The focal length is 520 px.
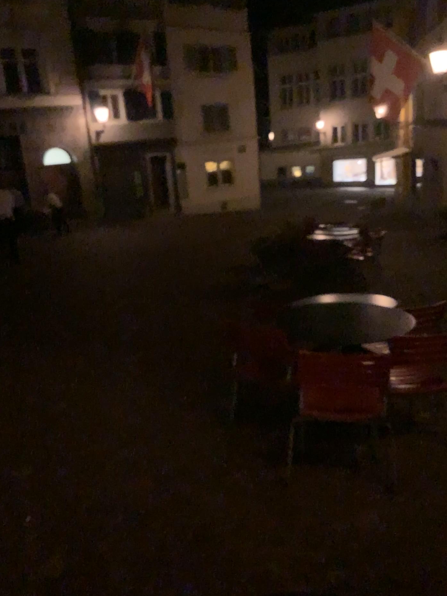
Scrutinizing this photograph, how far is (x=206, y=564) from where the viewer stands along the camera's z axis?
2.18 meters

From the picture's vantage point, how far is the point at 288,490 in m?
2.68

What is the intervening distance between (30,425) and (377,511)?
2.28m

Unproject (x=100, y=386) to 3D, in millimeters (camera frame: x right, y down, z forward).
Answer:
(-973, 703, 4133)

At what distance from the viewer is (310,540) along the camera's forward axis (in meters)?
2.30

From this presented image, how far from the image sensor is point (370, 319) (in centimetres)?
297

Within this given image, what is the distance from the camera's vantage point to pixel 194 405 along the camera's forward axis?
3764 mm

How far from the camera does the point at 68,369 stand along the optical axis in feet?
14.8

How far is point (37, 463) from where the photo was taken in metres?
3.03

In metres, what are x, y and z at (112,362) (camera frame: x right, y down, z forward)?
(-0.99, 0.58, 4.66)

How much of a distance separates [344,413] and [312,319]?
1.92 ft

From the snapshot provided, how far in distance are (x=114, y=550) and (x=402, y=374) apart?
1737 millimetres

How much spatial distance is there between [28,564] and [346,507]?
1457mm

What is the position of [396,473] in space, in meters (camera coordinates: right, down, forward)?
(0.93, 0.94, 2.79)

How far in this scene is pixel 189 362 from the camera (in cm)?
462

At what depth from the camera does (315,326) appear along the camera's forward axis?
3.06 m

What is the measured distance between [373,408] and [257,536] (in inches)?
34.1

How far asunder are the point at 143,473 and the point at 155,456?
0.62ft
